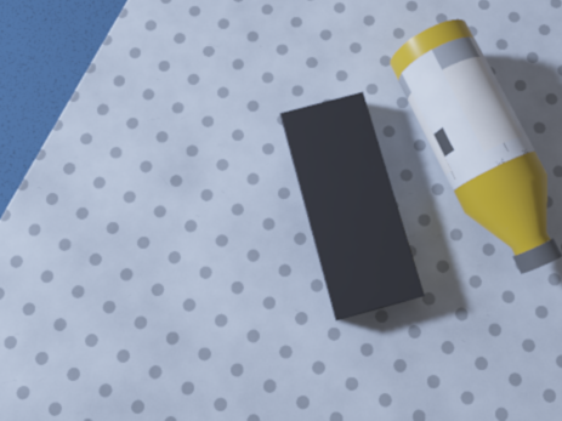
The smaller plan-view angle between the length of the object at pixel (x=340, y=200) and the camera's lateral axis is 76 deg.
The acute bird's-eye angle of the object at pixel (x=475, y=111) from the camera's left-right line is 67 deg.
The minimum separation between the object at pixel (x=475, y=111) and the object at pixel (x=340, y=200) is 27 mm.
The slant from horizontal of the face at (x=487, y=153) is 17 deg.
